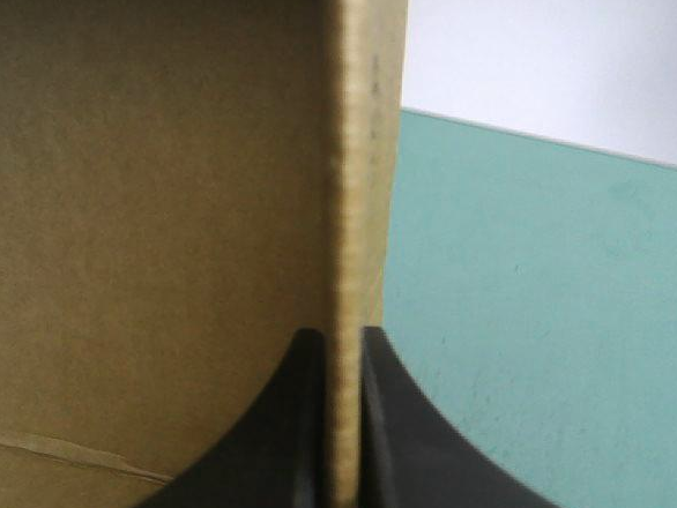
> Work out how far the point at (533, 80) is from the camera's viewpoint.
Roughly 52.0cm.
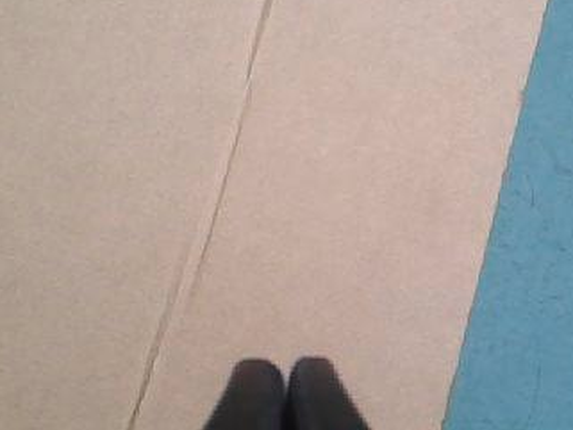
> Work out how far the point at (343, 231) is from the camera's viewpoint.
Roughly 31.4cm.
